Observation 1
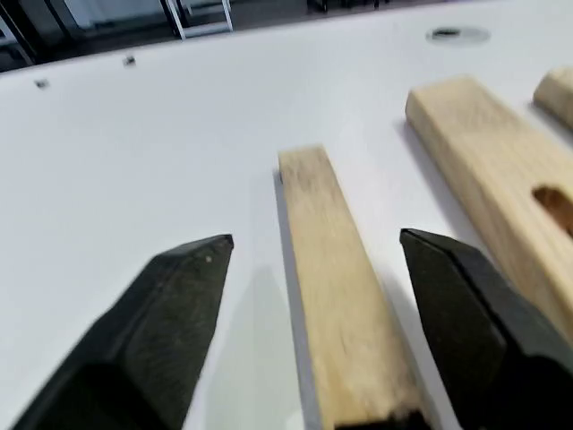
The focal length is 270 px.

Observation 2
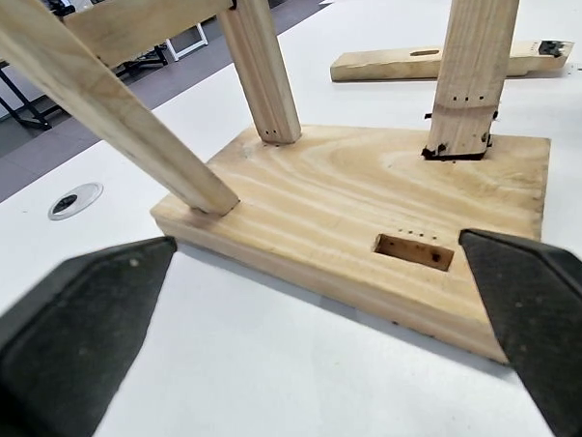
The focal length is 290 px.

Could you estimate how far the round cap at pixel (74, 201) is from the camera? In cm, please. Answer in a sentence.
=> It's 33.3 centimetres away.
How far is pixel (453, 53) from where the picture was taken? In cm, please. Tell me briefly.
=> Estimated at 17.2 centimetres.
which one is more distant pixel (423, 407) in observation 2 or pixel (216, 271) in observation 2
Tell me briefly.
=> Looks like pixel (216, 271) in observation 2.
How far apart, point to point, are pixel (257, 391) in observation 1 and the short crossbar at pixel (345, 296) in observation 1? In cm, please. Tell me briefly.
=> roughly 4.4 centimetres
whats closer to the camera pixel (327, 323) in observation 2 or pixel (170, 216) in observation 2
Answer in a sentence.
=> Pixel (327, 323) in observation 2 is closer.
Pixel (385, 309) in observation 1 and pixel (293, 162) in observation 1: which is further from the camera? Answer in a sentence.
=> Pixel (293, 162) in observation 1 is deeper.
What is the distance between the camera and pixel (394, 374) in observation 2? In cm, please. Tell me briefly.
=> Around 13.7 centimetres.
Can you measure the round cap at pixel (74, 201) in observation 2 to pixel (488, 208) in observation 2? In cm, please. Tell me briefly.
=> 39.1 centimetres or so.
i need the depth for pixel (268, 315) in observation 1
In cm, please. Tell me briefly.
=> 11.0 centimetres or so.
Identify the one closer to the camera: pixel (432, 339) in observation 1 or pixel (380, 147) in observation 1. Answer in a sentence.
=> That's pixel (432, 339) in observation 1.
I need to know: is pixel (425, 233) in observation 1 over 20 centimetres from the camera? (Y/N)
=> N.
